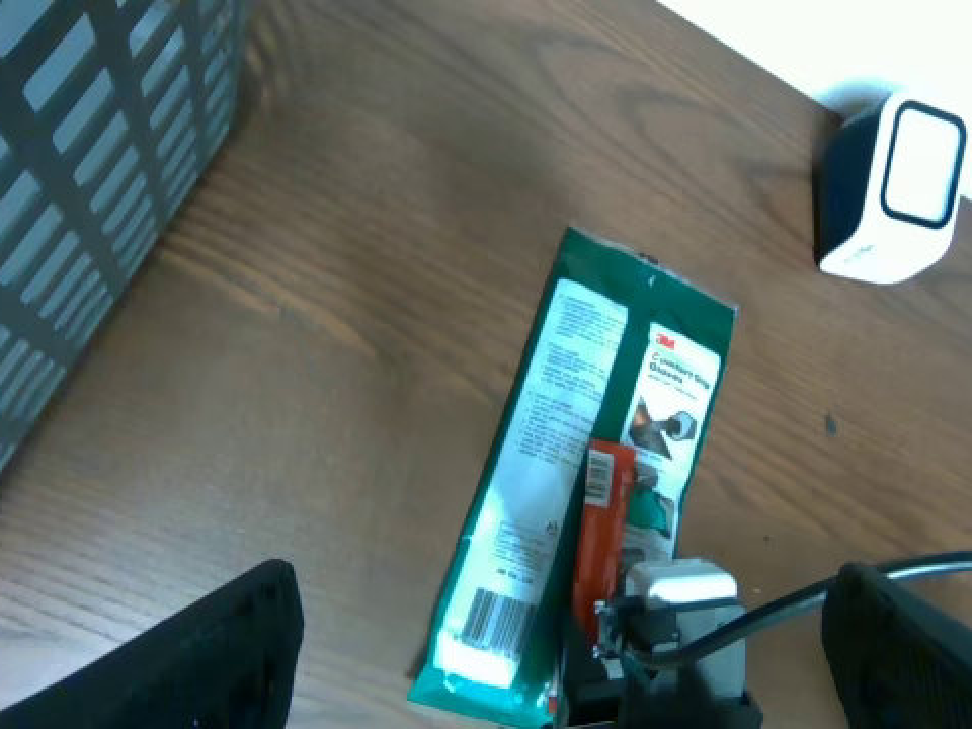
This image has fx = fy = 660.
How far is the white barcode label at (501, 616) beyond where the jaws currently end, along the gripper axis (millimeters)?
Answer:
~197 mm.
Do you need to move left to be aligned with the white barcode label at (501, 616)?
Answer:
Yes.
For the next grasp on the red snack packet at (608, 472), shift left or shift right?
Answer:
Right.
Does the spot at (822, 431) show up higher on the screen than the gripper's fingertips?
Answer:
Yes.
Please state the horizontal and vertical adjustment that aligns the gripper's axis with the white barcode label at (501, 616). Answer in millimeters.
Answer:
32 mm left, 215 mm down.
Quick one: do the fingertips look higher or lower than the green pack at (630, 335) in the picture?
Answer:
Lower.
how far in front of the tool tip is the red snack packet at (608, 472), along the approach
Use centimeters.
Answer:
~25.9 cm.
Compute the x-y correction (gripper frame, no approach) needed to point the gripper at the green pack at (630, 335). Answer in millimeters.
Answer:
47 mm right, 101 mm down.
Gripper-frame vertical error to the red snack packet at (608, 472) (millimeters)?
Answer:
162 mm down.
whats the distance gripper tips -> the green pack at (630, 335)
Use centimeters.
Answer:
~34.7 cm.
